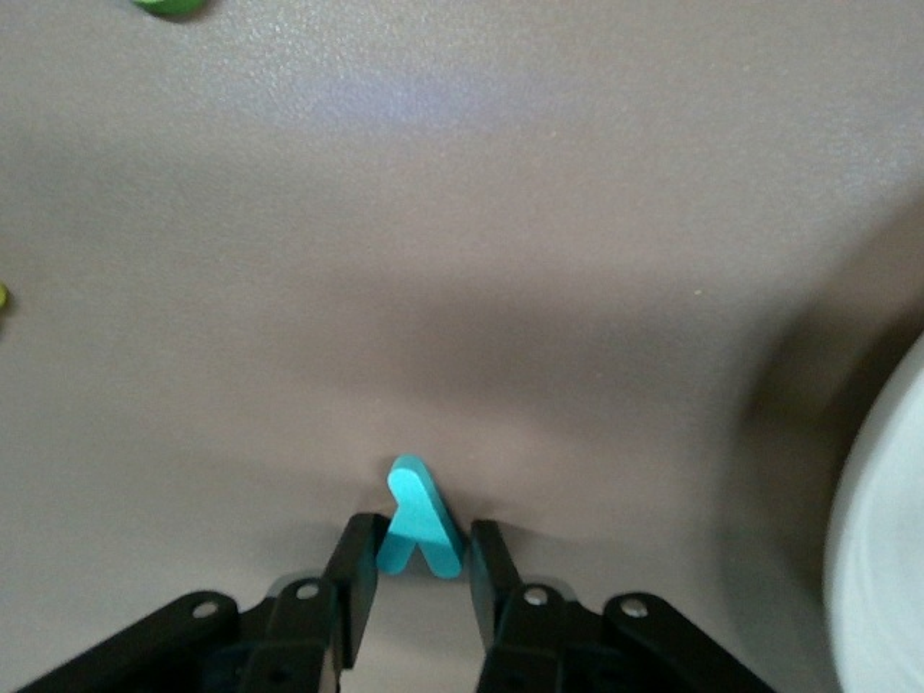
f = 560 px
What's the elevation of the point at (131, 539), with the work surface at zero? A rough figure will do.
~0 cm
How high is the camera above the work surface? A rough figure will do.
~13 cm
